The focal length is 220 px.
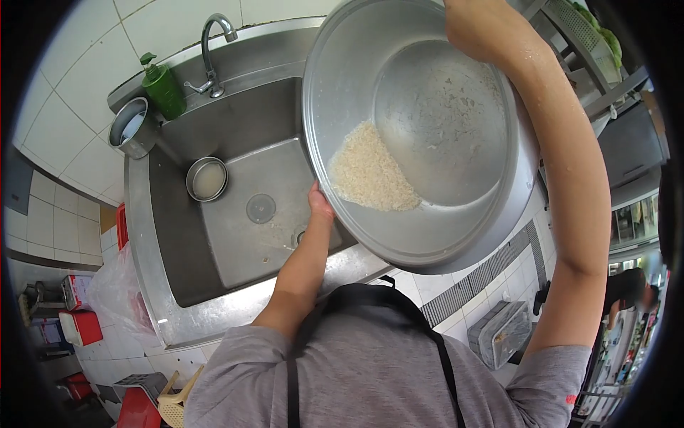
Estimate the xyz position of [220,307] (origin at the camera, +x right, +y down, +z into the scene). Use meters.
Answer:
(-0.271, 0.206, 0.402)

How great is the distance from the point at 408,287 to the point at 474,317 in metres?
0.711

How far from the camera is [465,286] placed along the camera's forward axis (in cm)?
143.8

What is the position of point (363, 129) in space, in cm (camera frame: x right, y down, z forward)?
(5.2, -20.9, 50.8)

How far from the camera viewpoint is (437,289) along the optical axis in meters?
1.397

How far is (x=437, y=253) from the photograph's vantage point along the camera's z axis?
0.911 feet

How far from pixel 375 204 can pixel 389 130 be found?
6.99 inches

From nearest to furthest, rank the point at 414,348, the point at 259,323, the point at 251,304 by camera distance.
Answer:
the point at 414,348 < the point at 259,323 < the point at 251,304

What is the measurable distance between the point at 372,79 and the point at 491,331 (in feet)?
5.330

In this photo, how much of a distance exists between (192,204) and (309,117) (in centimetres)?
60.6

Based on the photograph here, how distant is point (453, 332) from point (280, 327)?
63.95 inches

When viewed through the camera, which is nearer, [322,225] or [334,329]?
[334,329]

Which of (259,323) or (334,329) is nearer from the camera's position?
(334,329)

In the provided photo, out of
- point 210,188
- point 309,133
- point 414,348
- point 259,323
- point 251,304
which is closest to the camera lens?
point 414,348

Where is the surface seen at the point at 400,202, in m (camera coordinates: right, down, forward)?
(0.129, -0.027, 0.474)

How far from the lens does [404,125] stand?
425 millimetres

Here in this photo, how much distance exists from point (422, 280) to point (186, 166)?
4.909 ft

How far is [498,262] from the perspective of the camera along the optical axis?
1581 millimetres

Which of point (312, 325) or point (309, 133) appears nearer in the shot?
point (312, 325)

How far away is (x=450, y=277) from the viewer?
1.431 metres

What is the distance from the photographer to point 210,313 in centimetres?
39.3

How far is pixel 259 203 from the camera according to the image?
81.9cm

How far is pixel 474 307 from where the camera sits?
1405mm
